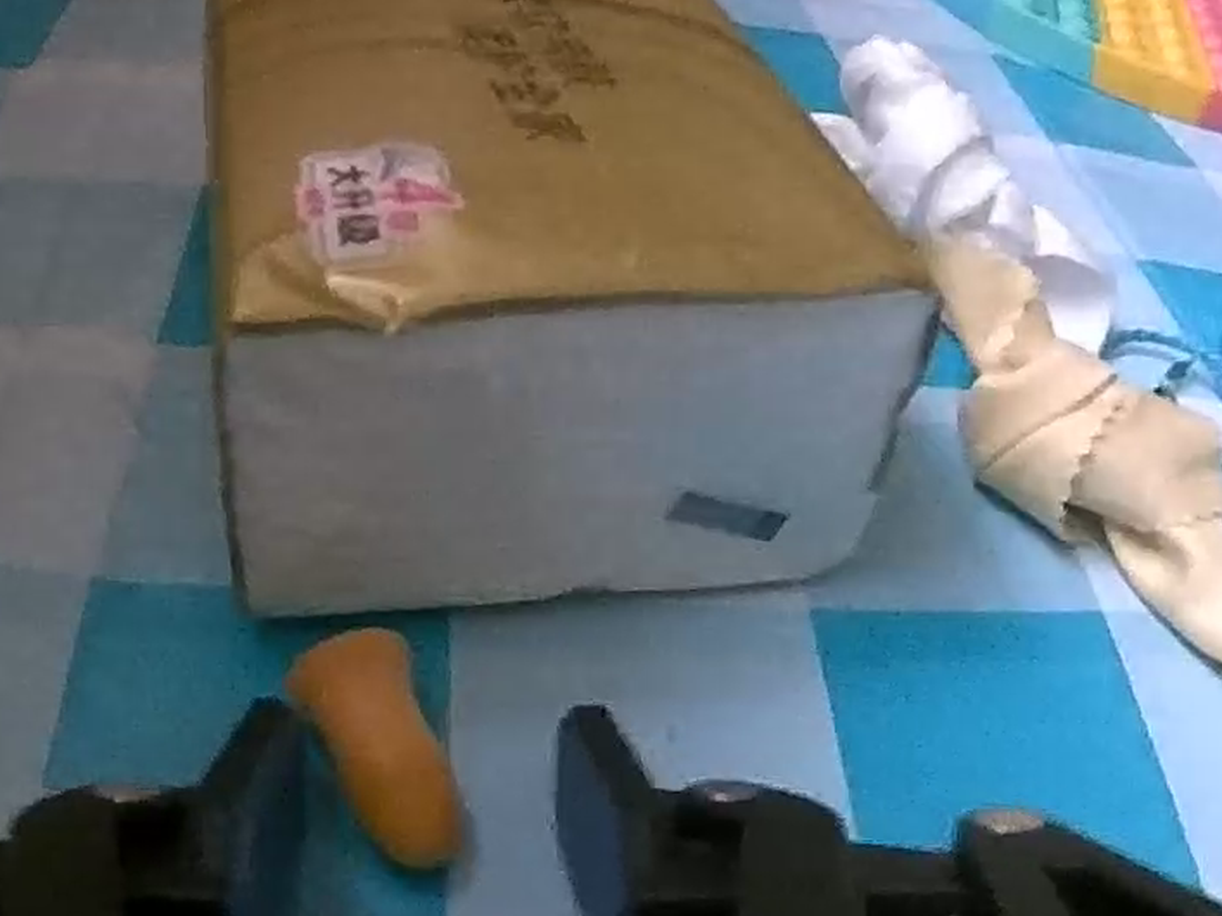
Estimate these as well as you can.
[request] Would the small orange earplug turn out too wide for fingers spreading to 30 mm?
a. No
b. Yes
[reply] a
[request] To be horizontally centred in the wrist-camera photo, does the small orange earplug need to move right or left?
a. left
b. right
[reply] b
